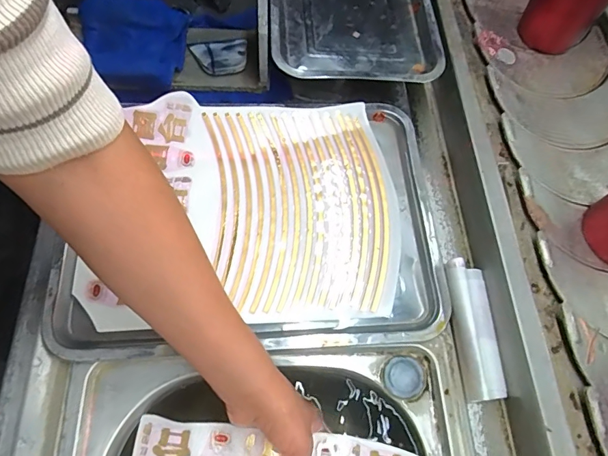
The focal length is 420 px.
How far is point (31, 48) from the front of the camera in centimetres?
20.4

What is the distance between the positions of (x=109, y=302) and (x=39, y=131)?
0.732 ft

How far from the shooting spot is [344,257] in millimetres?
438

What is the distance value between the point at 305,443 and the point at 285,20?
46.9 centimetres

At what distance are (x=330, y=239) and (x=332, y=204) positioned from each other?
0.04 m

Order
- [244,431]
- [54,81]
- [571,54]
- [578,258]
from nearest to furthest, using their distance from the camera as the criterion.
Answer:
[54,81] < [244,431] < [578,258] < [571,54]

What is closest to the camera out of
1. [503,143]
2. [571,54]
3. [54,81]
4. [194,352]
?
[54,81]

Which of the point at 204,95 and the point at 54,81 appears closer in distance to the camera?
the point at 54,81

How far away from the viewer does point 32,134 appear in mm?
229

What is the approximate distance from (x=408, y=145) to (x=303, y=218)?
0.16 metres

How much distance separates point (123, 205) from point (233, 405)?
0.19 m

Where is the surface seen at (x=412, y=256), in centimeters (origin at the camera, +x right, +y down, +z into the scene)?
(11.7, 3.0, 45.2)

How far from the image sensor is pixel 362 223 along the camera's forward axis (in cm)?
45.8

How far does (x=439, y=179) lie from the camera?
0.53 metres

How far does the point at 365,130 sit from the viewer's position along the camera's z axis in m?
0.51

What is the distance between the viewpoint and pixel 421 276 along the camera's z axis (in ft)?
1.44

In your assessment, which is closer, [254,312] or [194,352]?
[194,352]

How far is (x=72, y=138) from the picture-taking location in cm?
24.2

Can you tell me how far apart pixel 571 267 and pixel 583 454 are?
170 millimetres

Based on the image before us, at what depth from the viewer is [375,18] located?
0.54 meters

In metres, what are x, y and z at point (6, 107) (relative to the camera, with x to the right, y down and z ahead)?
(-0.146, -0.059, 0.208)

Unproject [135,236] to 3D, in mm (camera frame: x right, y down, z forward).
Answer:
(-109, 6, 274)

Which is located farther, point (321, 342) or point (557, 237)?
point (557, 237)
